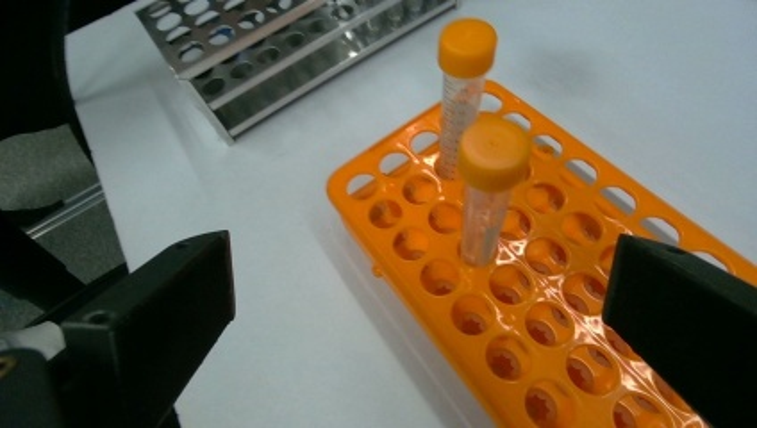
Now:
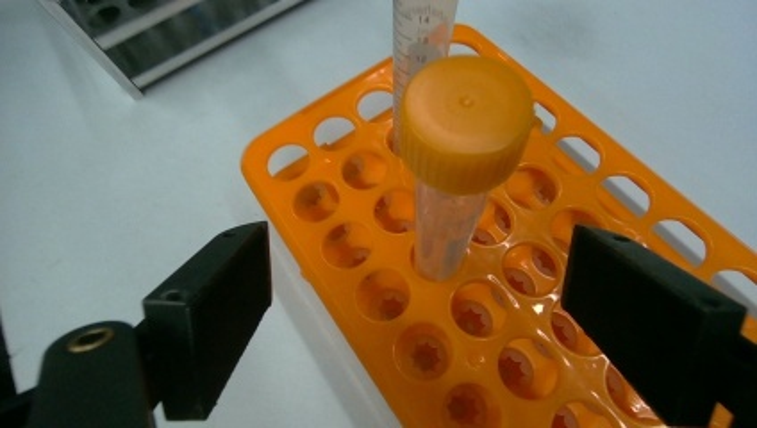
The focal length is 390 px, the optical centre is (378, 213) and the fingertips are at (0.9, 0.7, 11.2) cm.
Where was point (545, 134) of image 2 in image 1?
[555, 158]
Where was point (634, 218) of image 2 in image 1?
[625, 217]
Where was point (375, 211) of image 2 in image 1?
[429, 219]
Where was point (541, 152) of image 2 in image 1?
[551, 171]
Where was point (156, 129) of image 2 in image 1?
[245, 167]
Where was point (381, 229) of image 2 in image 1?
[434, 231]
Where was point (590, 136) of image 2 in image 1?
[588, 158]
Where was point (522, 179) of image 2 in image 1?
[539, 193]
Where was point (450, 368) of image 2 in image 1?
[490, 325]
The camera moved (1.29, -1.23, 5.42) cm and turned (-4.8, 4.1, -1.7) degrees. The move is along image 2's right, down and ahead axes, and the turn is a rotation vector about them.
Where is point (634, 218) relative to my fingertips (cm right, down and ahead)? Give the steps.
Match in image 1: (625, 217)
Lens distortion: small
Corrected for the turn = (625, 217) rotated by (4.8, -4.1, 1.7) degrees = (588, 191)
Disparity in x = 588 - 634 = -46 px
Pixels from centre = 588 - 378 = 210 px
Depth = (focal length * move right - pixels from centre * move ahead) / disparity = (390 * 1.29 - 210 * 5.42) / (-46) = (503.1 - 1138.2) / (-46) = -635.1 / (-46) = 13.8 cm
Right of the camera = (x - centre x) * depth / focal length = (634 - 378) * 13.8 / 390 = 9.1 cm
Down from the camera = (y - centre y) * depth / focal length = (218 - 213) * 13.8 / 390 = 0.2 cm
From the fingertips = (right, down, depth) - fingertips = (9.1, 0.2, 13.8) - (0.9, 0.7, 11.2) = (8.2, -0.5, 2.6) cm
Between the fingers? no
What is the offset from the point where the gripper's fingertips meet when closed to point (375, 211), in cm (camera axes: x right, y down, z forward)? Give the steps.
Match in image 1: (429, 219)
Lens distortion: small
Corrected for the turn = (429, 219) rotated by (4.8, -4.1, 1.7) degrees = (401, 187)
Disparity in x = 401 - 375 = 26 px
Pixels from centre = 401 - 378 = 23 px
Depth = (focal length * move right - pixels from centre * move ahead) / disparity = (390 * 1.29 - 23 * 5.42) / 26 = (503.1 - 124.66) / 26 = 378.44 / 26 = 14.6 cm
Right of the camera = (x - centre x) * depth / focal length = (375 - 378) * 14.6 / 390 = -0.1 cm
Down from the camera = (y - centre y) * depth / focal length = (211 - 213) * 14.6 / 390 = -0.1 cm
From the fingertips = (right, down, depth) - fingertips = (-0.1, -0.1, 14.6) - (0.9, 0.7, 11.2) = (-1.0, -0.8, 3.4) cm
Between the fingers? no
